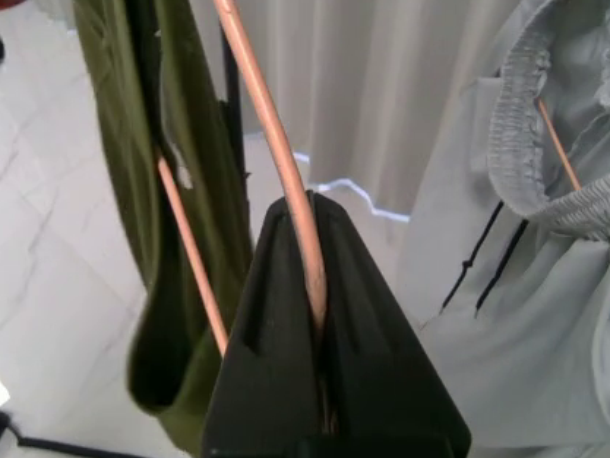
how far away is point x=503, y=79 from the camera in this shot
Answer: 43.5 cm.
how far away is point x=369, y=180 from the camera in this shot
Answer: 161.6 cm.
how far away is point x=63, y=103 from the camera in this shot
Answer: 200.0 cm.
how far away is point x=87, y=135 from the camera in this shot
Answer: 185.4 cm.
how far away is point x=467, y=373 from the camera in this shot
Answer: 52.3 cm.
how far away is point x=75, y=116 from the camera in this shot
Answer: 194.4 cm.
